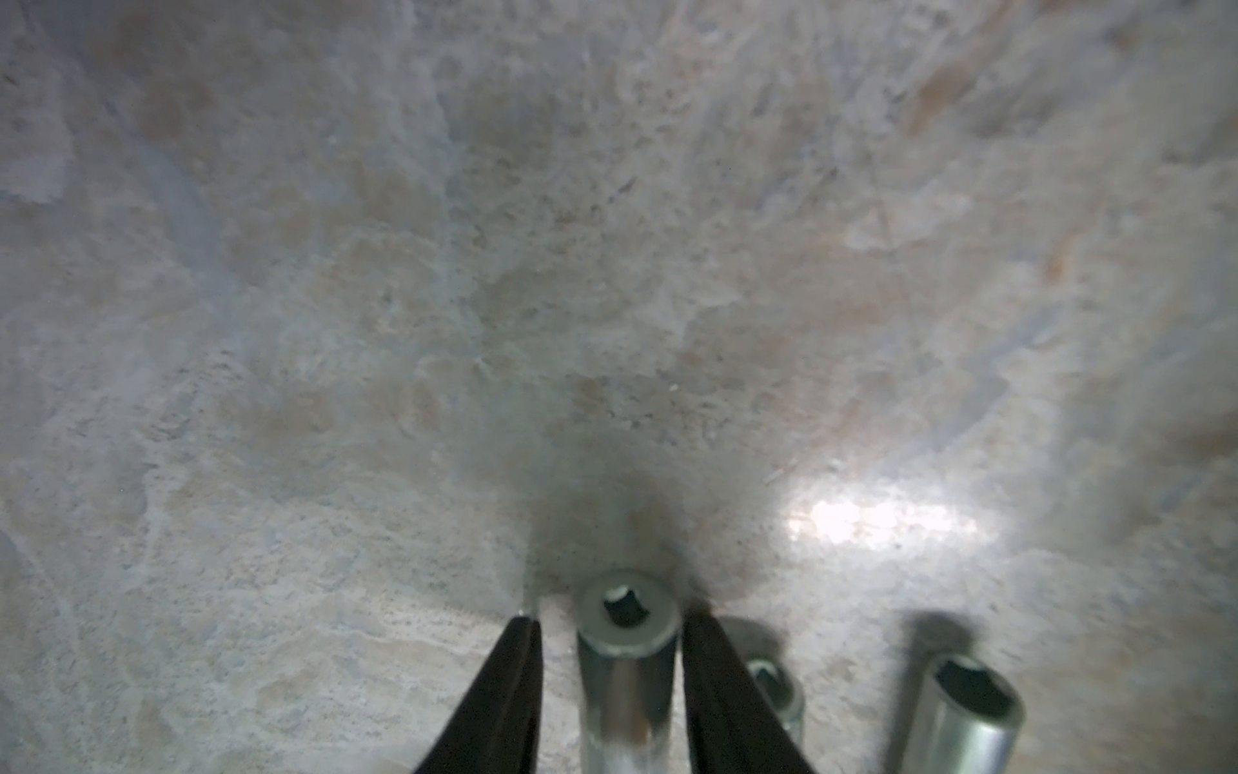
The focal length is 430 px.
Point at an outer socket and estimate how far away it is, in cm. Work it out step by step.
Location: (629, 619)
Opposite edges: (580, 673), (674, 669)
Size in pixels = sqrt((674 - 580)**2 + (673 - 669)**2) = 94 px
Physical size ~ 1.8 cm
Distance = focal length * physical size / size in pixels = 430 * 1.8 / 94 = 8.2 cm
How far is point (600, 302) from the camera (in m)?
0.074
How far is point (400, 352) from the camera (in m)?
0.082
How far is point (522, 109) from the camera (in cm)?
6.6
